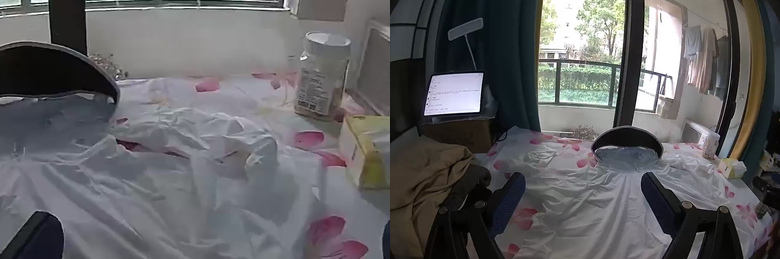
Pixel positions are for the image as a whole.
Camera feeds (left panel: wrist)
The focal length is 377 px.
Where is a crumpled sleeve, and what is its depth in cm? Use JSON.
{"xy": [244, 152], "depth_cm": 44.6}
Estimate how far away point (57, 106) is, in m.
0.497
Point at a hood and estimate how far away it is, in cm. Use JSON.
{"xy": [24, 78], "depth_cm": 49.0}
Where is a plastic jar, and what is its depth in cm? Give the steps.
Position in the image: (321, 73)
Opposite edges: (300, 71), (346, 79)
Size in pixels = sqrt((346 - 300)^2 + (79 - 71)^2) = 47 px
Actual size: about 6.6 cm
Depth = focal length * actual size / size in pixels = 377 * 6.6 / 47 = 52.9 cm
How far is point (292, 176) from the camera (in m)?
0.404
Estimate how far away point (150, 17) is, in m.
1.967
